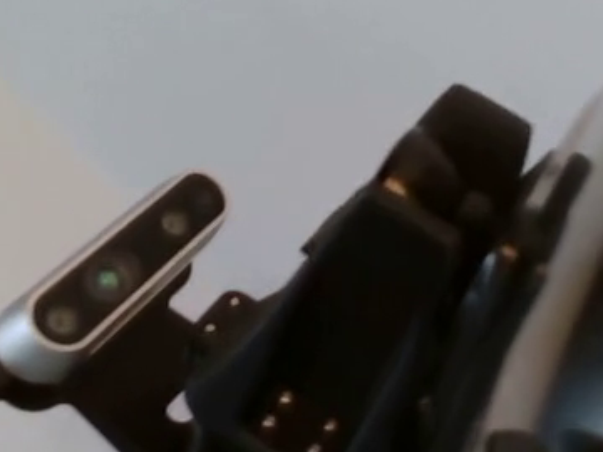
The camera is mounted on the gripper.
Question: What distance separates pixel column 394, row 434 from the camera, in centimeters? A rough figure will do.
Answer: Approximately 22cm.

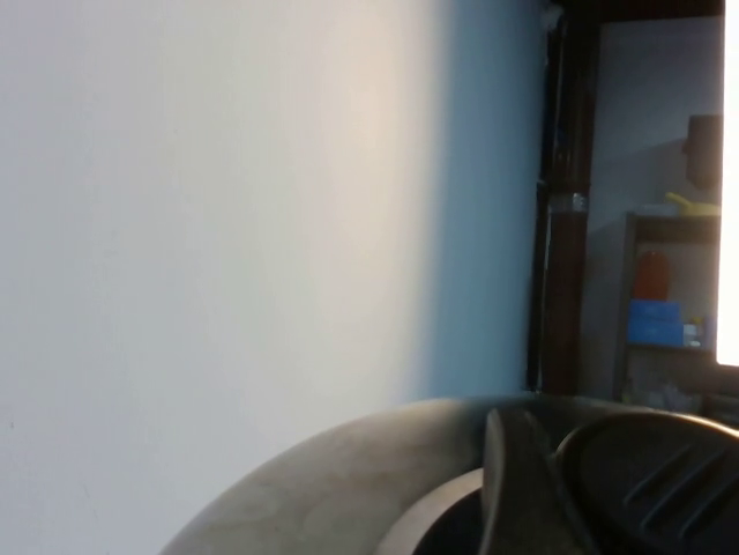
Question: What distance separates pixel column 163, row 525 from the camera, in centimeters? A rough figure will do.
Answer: Approximately 62cm.

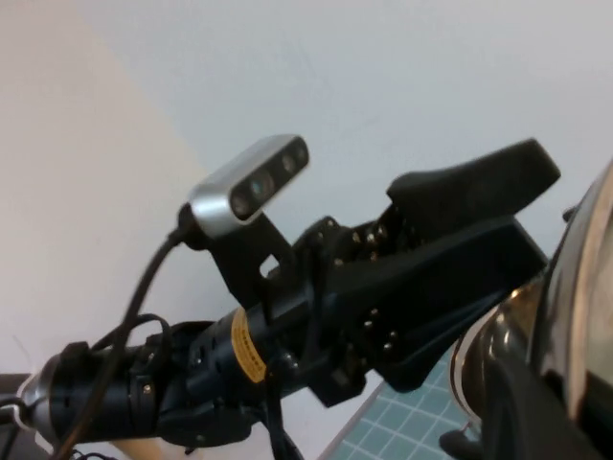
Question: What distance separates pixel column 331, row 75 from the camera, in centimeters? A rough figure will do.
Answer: Approximately 90cm.

